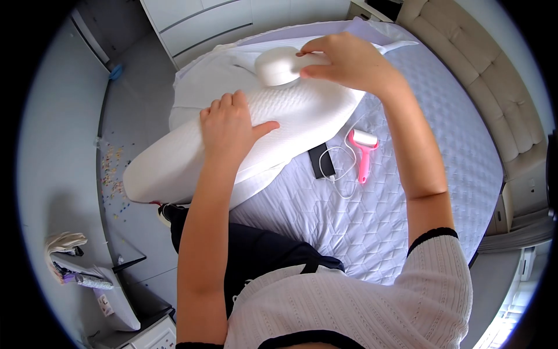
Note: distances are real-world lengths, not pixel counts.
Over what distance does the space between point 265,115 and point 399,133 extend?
207mm

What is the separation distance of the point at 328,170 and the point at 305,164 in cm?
8.1

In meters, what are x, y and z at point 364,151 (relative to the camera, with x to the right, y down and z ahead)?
(0.267, -0.087, 0.585)

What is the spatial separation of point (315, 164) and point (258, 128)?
1.086 ft

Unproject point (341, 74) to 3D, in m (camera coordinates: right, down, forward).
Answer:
(0.062, -0.117, 0.176)

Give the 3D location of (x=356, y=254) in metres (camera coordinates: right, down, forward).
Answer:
(0.228, 0.263, 0.527)

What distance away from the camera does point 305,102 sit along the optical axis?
0.940 ft

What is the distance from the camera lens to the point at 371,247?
1.734 feet

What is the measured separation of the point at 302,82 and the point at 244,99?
104 mm

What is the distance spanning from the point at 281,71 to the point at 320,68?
67 millimetres

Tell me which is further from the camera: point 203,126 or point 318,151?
point 318,151

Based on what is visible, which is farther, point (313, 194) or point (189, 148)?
point (313, 194)

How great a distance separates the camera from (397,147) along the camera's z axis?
0.221 metres

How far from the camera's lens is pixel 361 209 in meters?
0.561

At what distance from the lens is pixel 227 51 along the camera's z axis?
637 mm

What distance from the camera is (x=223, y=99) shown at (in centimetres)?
26.8

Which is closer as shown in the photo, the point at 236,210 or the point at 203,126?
the point at 203,126

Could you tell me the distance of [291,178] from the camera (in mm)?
580

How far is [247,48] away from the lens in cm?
65.2

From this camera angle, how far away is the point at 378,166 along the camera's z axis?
612 mm

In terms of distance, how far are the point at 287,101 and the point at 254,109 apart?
5.7cm
